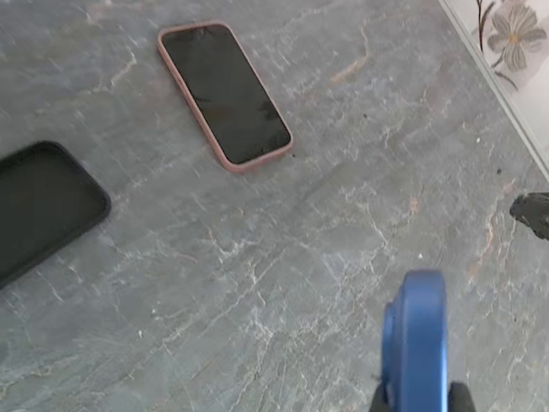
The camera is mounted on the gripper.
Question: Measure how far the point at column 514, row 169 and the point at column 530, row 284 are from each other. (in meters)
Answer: 0.157

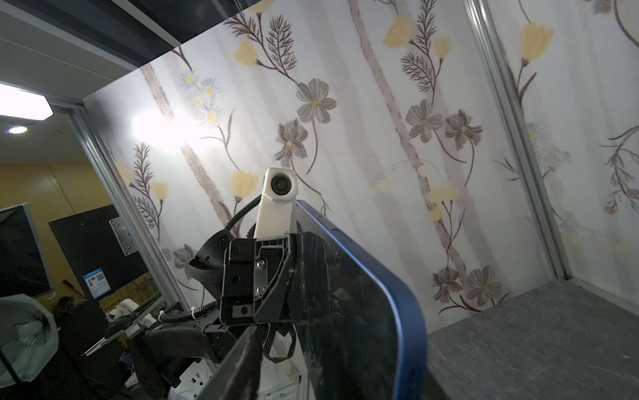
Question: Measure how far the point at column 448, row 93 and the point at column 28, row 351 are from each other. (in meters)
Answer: 3.685

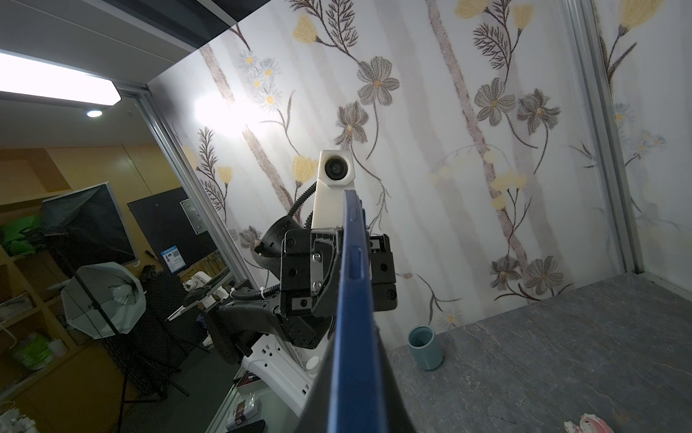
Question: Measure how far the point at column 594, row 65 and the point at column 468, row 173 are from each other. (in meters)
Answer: 0.331

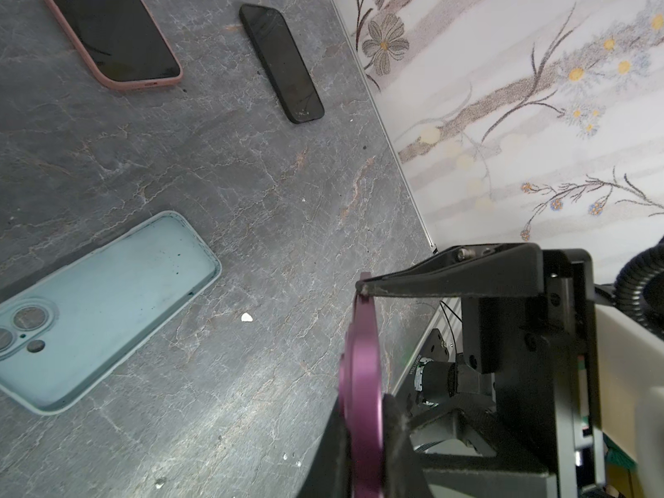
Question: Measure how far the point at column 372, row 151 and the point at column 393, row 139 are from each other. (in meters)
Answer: 0.167

